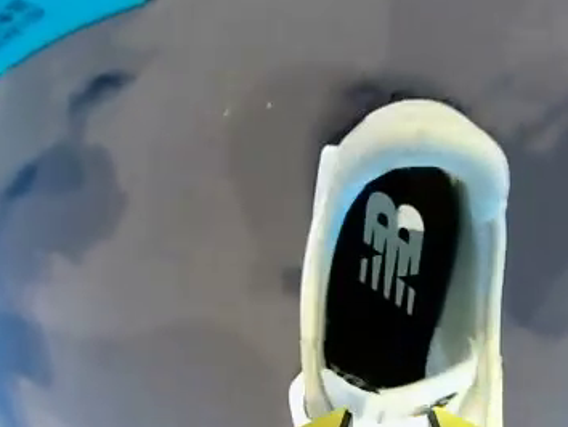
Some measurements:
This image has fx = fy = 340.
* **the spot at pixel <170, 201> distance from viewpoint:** 22 cm
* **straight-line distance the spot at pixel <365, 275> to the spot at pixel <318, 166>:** 7 cm
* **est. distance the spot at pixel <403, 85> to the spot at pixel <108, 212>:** 22 cm
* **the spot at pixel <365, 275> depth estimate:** 16 cm
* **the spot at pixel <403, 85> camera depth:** 18 cm
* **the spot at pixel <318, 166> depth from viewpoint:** 20 cm
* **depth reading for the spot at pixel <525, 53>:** 16 cm
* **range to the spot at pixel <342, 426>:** 9 cm
